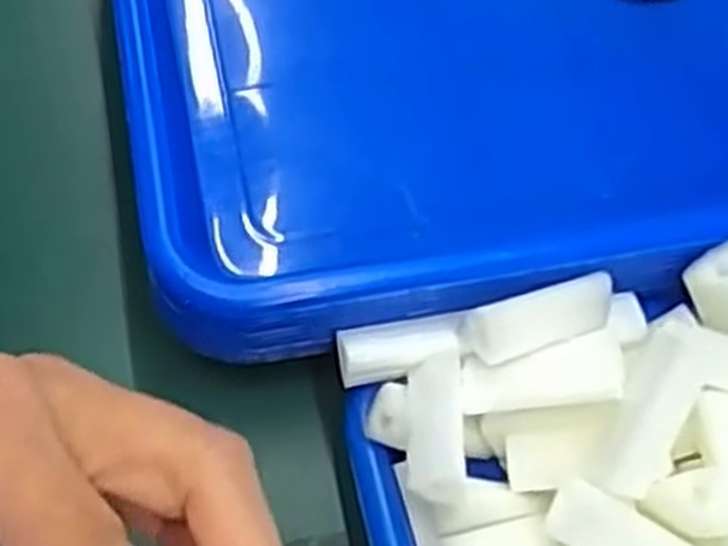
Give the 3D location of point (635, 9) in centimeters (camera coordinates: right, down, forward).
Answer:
(10.4, -10.3, 40.7)

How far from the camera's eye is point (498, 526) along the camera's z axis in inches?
12.54

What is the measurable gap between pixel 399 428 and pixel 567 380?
5.1cm

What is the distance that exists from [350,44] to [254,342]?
0.132 metres

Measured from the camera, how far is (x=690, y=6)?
41.0 cm

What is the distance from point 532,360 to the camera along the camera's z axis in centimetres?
31.8

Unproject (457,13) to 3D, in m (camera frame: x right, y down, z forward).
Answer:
(0.036, -0.102, 0.409)

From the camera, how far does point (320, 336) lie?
1.089 ft

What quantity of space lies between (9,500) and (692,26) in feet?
1.050

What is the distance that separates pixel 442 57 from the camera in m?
0.403

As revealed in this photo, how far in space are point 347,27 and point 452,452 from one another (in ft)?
0.567

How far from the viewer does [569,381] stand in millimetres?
313

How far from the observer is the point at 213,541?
8.04 inches

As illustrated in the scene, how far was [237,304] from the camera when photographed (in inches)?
12.08

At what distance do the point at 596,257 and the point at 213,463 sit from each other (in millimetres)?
160

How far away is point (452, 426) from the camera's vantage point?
1.031 ft

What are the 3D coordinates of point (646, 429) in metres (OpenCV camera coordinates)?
(0.077, 0.043, 0.300)
